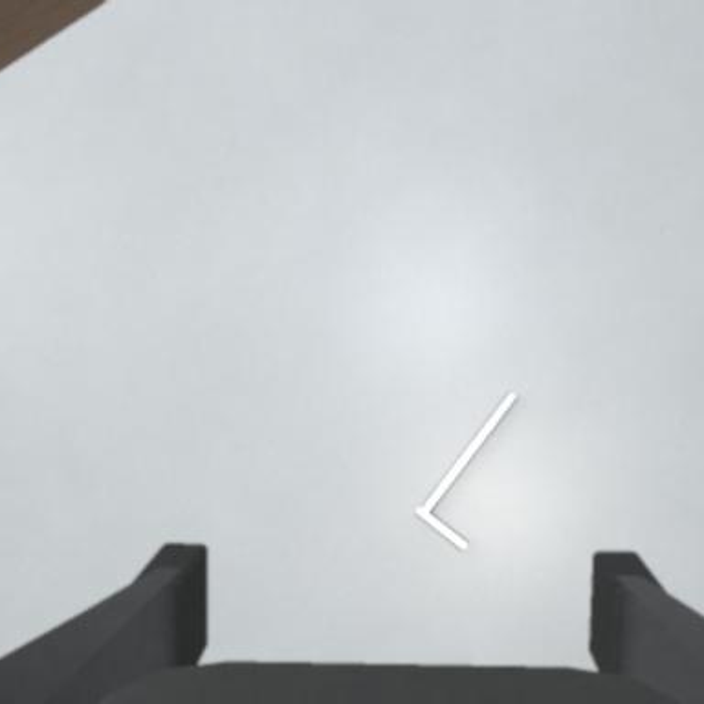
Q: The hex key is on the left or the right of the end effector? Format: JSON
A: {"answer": "right"}
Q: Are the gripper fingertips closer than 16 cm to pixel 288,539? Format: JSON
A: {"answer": false}
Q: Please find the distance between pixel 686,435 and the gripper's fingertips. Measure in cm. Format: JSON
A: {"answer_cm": 25.5}
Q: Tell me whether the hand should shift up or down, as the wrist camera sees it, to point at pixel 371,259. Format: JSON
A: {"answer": "up"}
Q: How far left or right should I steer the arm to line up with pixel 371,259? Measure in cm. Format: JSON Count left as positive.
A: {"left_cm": 1.4}
